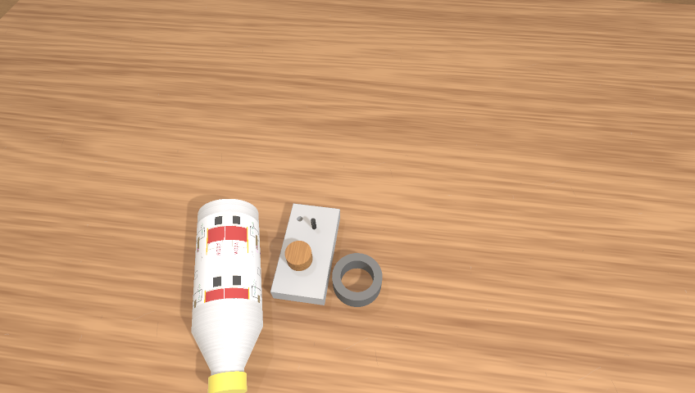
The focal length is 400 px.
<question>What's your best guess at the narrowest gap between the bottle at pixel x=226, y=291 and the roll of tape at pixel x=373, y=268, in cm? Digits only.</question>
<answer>6.6</answer>
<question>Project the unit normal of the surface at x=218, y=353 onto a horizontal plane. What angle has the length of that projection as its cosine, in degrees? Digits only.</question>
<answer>61</answer>
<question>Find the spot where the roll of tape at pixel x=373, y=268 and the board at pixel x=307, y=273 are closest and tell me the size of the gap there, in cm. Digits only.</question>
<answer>0.4</answer>
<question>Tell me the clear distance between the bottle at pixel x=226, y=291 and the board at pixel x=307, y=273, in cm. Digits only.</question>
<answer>0.8</answer>
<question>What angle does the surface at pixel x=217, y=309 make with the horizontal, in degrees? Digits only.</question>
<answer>2</answer>
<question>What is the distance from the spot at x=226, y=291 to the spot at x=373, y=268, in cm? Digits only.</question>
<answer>13.7</answer>
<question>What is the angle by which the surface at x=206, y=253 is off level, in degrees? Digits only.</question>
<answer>25</answer>
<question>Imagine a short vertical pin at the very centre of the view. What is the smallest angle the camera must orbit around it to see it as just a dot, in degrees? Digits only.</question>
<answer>33</answer>
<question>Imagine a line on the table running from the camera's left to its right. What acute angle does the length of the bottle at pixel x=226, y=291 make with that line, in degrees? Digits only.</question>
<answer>81</answer>
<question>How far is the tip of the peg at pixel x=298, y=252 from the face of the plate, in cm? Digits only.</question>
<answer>1.5</answer>
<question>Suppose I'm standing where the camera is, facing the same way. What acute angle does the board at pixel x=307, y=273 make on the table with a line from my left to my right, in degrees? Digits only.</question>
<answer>82</answer>
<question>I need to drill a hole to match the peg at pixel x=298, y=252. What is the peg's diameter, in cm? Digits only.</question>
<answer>2.5</answer>
